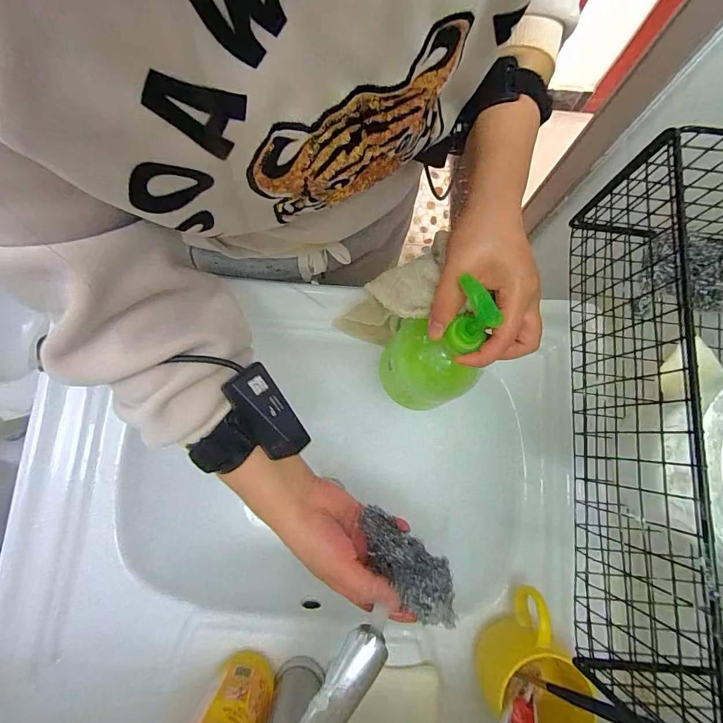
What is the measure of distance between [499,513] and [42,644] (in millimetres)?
499

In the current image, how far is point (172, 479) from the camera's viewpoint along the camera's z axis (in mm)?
471

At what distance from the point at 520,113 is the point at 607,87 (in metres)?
0.288

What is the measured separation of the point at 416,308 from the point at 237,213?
0.152m

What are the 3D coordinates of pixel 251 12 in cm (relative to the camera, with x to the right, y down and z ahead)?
(-4.4, -13.9, 15.2)

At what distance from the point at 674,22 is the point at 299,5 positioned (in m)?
0.418

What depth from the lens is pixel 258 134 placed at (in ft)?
0.592

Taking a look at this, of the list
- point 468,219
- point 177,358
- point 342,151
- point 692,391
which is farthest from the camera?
point 468,219

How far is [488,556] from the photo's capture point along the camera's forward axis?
45.4 centimetres

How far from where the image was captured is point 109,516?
0.417 m

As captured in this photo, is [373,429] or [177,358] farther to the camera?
[373,429]

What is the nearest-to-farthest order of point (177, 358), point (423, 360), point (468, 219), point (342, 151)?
point (342, 151), point (177, 358), point (468, 219), point (423, 360)

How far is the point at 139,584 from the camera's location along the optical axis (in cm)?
41.3

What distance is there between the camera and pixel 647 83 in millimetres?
400

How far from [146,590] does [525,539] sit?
41.8 cm

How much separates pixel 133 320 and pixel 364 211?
22.1 cm

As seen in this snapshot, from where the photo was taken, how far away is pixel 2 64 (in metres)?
0.119

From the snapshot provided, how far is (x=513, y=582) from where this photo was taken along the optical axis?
16.42 inches

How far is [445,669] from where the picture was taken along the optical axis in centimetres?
39.5

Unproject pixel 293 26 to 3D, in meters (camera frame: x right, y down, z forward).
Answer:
(-0.030, -0.148, 0.169)

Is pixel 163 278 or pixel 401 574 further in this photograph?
pixel 401 574

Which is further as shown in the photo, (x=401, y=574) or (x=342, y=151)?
(x=401, y=574)

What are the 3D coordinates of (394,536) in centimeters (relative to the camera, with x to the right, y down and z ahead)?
(3.0, 15.6, 34.3)
